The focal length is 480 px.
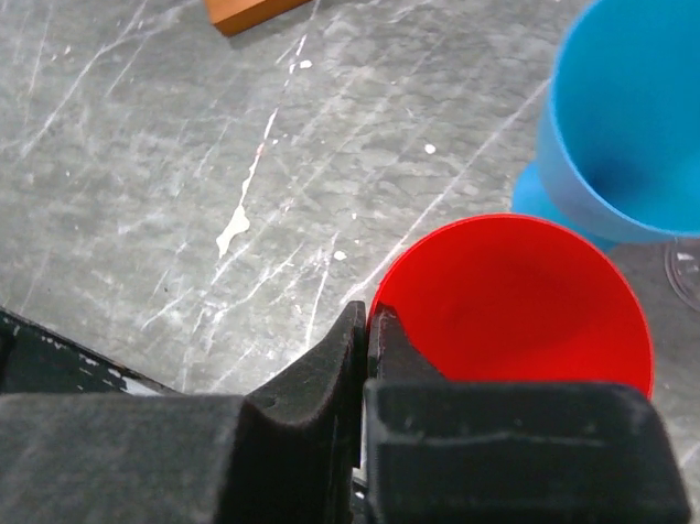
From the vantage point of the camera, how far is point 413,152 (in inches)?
12.64

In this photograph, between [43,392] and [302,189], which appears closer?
[302,189]

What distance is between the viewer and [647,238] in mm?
148

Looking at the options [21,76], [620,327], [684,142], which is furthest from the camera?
[21,76]

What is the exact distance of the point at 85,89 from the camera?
0.40 meters

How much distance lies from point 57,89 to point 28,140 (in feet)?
0.16

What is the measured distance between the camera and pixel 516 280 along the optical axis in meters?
0.16

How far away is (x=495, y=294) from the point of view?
0.545ft

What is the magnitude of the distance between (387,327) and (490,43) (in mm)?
265

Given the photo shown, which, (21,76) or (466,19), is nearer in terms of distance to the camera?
(466,19)

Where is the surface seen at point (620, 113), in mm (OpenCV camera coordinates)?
(119, -65, 199)

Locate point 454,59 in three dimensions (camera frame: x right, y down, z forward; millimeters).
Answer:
(71, -138, 318)

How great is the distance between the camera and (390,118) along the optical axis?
32.7cm

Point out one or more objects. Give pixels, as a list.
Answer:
- red glass [517, 294]

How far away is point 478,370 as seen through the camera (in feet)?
0.57

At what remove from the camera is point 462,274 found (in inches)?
6.48

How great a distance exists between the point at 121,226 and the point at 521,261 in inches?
12.59

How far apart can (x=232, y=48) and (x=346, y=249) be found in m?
0.18
